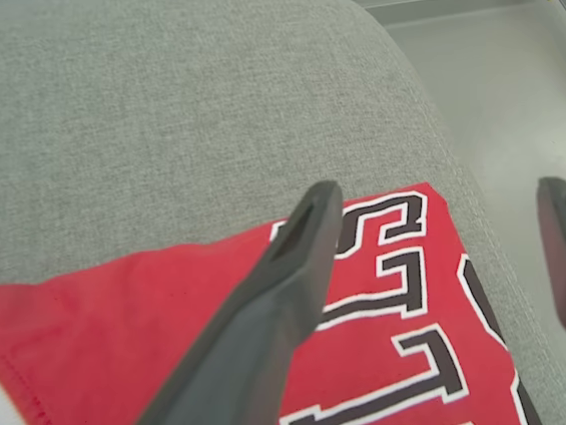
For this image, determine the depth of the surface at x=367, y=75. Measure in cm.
It's about 26.4 centimeters away.
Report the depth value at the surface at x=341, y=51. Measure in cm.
27.2 centimeters or so.
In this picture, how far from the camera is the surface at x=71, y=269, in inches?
That's 8.2 inches.
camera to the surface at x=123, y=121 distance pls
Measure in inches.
Close to 9.5 inches.
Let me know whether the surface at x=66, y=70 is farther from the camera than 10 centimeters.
yes
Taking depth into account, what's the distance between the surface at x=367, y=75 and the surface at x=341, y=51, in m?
Roughly 0.022 meters.
